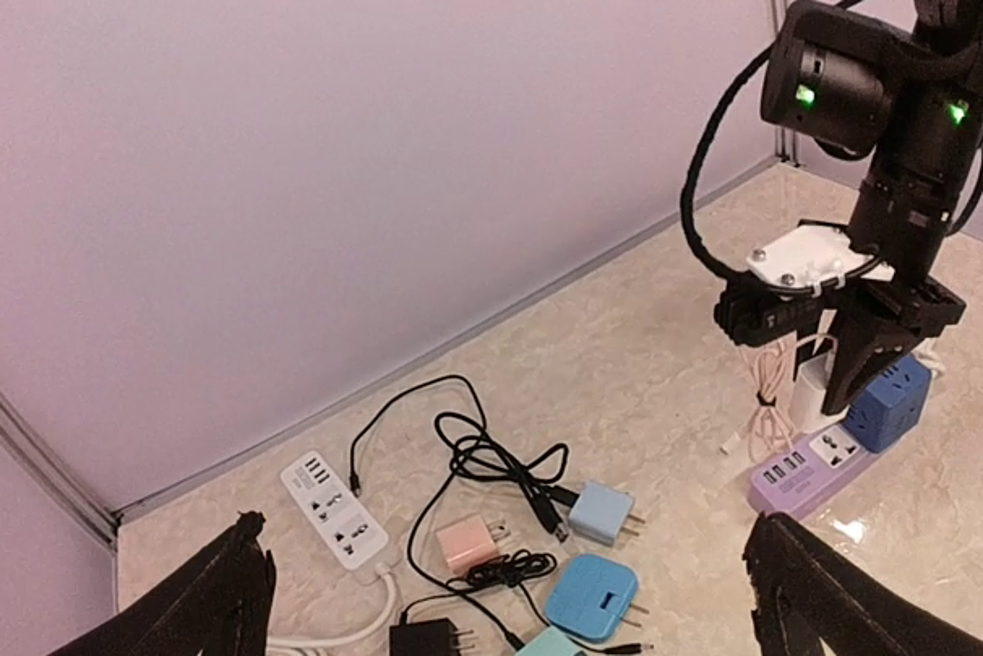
Side of the blue cube at (x=884, y=411) with respect to the end effector: left or right?
Options: right | left
right

The white power strip sits on which side of the fingers, left or right?
Options: left | right
left

How far does the hand have to reach forward to get level with the blue cube at (x=884, y=411)?
Options: 46 cm | 21 cm | 99 cm
21 cm

How much farther forward along the approach axis is the white power strip than the fingertips?
Options: 25 cm | 7 cm | 13 cm
25 cm

